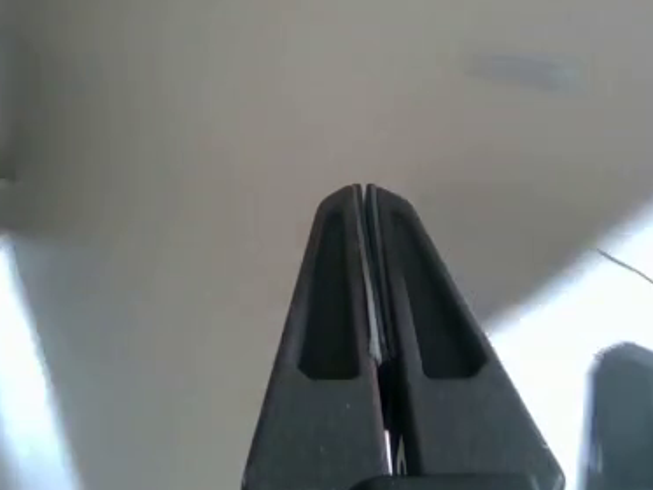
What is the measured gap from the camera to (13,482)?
0.597 metres

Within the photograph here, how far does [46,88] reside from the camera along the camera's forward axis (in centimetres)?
44.0

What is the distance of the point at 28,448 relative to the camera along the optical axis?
2.046 feet

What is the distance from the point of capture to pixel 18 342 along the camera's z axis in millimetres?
678

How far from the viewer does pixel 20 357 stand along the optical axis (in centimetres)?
67.1

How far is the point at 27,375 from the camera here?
66.5 centimetres

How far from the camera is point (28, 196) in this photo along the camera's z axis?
0.540 m

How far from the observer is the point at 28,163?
1.668 feet
